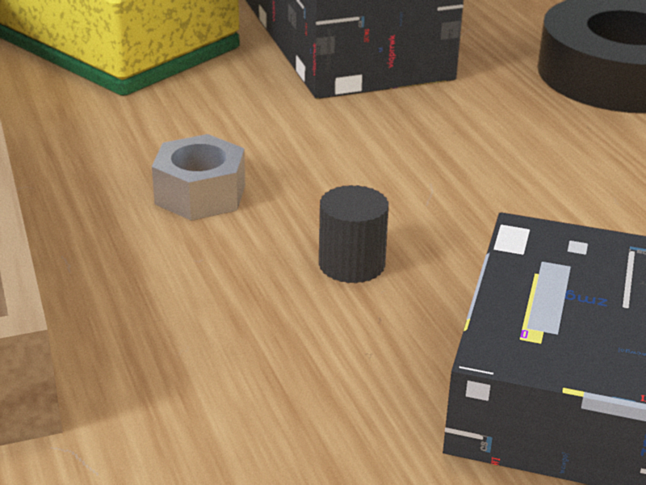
The camera is separated from the nut near 199,187 by 33.8 centimeters.
The distance from the cap near 353,234 to pixel 465,256 is 3.9 centimeters.
The real-world distance between the nut near 199,187 and pixel 0,297 is approximately 6.7 centimeters.
Comparing how far the cap near 353,234 and pixel 153,72 are from the camera, the nearer is the cap near 353,234.
Seen from the camera, pixel 561,335 lies at a depth of 25.9 centimeters.
When pixel 465,256 and pixel 559,260 are compared by camera distance, the farther is pixel 465,256.
Pixel 107,34 sits 39.8 centimeters from the camera.
Pixel 0,297 has a depth from the camera of 30.5 centimeters.
